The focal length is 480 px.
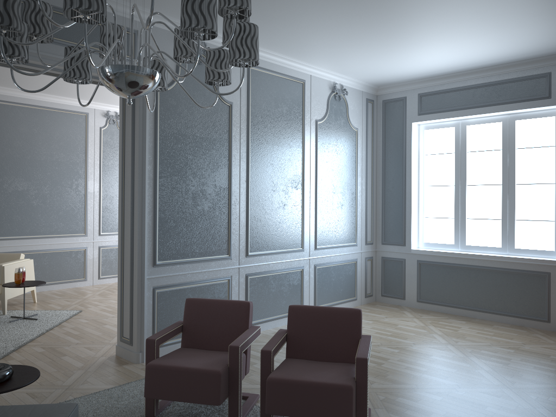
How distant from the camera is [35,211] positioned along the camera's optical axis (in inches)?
262

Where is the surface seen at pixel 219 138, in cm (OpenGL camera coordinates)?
(-52, 56, -433)

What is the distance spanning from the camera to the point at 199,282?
4.16 metres

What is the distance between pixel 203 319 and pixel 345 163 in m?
3.16

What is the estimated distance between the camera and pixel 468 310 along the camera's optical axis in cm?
538

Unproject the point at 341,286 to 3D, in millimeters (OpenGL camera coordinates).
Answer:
(745, -1016, -5667)

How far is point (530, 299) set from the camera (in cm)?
494

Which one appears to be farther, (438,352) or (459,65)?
(459,65)

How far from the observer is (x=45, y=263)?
6.74m

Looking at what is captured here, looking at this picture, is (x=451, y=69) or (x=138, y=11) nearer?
(x=138, y=11)

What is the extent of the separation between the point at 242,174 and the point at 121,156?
112 centimetres

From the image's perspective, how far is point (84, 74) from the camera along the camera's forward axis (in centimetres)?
210

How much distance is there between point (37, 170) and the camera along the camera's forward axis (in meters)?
6.67

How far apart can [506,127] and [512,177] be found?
56 centimetres

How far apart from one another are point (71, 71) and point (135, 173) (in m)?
1.76

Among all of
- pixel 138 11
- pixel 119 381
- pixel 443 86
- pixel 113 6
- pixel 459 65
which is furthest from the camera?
pixel 443 86

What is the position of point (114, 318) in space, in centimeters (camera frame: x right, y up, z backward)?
(-176, -128, -520)

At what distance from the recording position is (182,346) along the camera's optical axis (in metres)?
3.10

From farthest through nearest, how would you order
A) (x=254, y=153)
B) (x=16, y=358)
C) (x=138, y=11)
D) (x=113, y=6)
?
1. (x=254, y=153)
2. (x=16, y=358)
3. (x=113, y=6)
4. (x=138, y=11)

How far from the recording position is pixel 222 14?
172cm

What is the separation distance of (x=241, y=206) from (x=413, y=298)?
104 inches

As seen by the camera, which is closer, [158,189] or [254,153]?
[158,189]

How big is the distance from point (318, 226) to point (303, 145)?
919mm
